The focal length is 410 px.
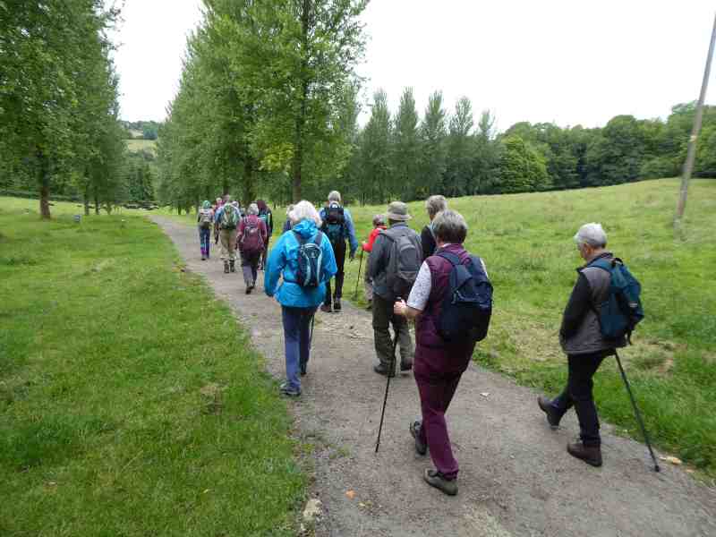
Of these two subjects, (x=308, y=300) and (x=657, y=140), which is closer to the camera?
(x=308, y=300)

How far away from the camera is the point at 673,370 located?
5.64 meters

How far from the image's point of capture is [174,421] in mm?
4258

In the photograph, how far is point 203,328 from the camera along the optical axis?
7.30m

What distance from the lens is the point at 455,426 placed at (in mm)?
4473

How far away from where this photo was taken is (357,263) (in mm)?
14016

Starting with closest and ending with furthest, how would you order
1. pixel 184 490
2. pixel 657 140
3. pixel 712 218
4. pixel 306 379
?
pixel 184 490
pixel 306 379
pixel 712 218
pixel 657 140

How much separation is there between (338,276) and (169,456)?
5.66 metres

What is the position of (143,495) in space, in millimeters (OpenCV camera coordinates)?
(-1665, 1763, 3158)

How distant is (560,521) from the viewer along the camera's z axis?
319 cm

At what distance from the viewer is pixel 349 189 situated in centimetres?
6166

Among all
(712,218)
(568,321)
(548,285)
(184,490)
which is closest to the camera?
(184,490)

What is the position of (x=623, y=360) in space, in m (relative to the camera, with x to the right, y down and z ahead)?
(3.93, 1.36, 6.03)

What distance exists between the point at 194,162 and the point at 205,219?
15375 mm

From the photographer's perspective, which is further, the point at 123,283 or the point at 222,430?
the point at 123,283

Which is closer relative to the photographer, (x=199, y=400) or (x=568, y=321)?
(x=568, y=321)

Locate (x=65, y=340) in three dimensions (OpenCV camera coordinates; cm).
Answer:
(-482, 119, 670)

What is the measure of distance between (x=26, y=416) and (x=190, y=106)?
26500 millimetres

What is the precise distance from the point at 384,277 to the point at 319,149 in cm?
1500

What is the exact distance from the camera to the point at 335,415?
4613mm

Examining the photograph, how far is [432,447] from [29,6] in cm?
1768

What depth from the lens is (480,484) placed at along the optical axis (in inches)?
140

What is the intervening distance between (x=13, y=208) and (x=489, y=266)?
55.6m
